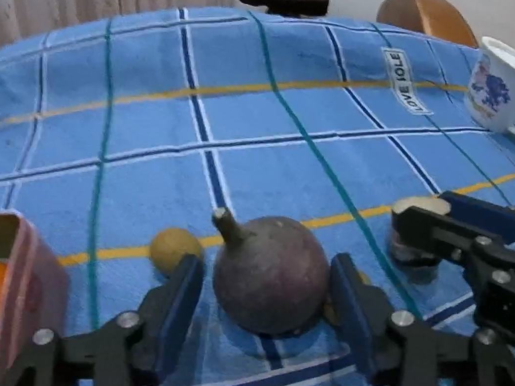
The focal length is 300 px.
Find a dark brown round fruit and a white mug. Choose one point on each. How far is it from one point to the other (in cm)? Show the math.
Dark brown round fruit: at (272, 265), depth ≈ 10.5 cm
White mug: at (504, 84), depth ≈ 24.8 cm
Difference in the image plane ≈ 30.5 cm
Depth difference = 24.8 - 10.5 = 14.3 cm
Total distance = √(difference in the image plane² + depth difference²) = √(30.5² + 14.3²) = 33.7 cm
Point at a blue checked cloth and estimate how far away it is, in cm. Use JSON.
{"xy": [113, 131], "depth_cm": 21.7}
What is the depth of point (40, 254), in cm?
10.7
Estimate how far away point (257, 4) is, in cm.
166.2
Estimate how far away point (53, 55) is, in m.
0.229
